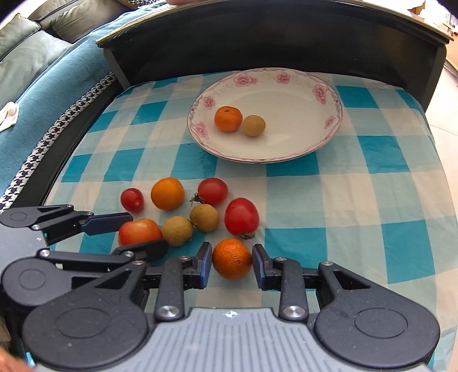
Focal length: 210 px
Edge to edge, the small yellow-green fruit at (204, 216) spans 2.7 cm.
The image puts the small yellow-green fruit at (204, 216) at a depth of 18.6 cm.
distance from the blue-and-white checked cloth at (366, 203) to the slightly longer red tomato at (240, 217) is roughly 12.2 cm
